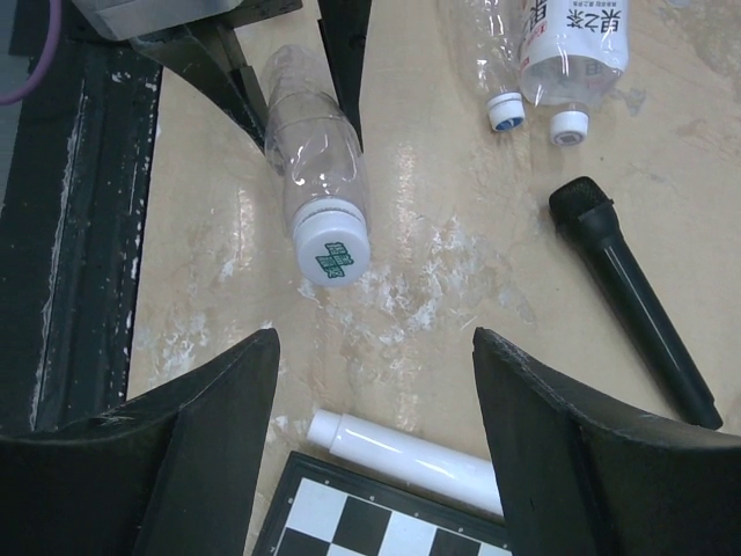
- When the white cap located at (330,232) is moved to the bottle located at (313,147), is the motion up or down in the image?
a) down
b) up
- b
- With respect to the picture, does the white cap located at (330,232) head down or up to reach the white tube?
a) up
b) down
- b
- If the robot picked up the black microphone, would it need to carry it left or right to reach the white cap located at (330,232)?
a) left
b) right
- a
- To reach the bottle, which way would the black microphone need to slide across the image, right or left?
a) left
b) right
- a
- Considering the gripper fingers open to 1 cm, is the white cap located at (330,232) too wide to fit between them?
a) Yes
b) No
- a
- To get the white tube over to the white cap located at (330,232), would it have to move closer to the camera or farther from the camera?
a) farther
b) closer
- b
